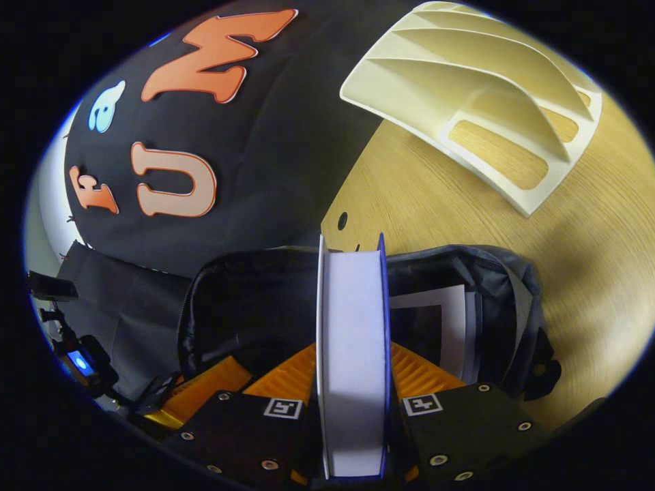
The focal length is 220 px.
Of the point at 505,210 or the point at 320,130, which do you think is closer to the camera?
the point at 505,210

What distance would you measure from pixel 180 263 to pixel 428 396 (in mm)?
953

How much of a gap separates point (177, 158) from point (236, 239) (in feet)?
1.287

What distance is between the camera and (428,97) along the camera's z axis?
0.232 metres

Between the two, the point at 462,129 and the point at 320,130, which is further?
the point at 320,130

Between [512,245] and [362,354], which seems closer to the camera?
[362,354]

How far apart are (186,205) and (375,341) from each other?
692 mm

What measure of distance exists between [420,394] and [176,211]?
2.496ft

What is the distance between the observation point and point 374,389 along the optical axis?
3.52 inches

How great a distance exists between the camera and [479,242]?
199mm

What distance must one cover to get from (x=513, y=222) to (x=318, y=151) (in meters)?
0.506

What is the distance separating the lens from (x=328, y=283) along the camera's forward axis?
0.406 ft

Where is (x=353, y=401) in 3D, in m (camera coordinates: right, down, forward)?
(0.012, 0.094, 0.088)

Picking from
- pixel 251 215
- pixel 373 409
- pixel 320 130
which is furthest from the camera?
pixel 251 215

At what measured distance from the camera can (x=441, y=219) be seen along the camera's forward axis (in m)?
0.266

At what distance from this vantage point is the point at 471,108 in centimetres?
21.3

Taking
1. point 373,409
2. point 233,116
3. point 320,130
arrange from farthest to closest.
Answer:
point 320,130 → point 233,116 → point 373,409

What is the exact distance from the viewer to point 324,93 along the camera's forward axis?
15.56 inches

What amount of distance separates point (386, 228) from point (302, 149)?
337 millimetres

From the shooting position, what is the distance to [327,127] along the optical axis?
1.581 ft

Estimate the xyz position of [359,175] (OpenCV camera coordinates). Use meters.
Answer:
(0.083, -0.211, 0.547)

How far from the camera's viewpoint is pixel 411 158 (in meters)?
0.353

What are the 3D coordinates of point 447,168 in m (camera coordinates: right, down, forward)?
(0.173, -0.131, 0.265)
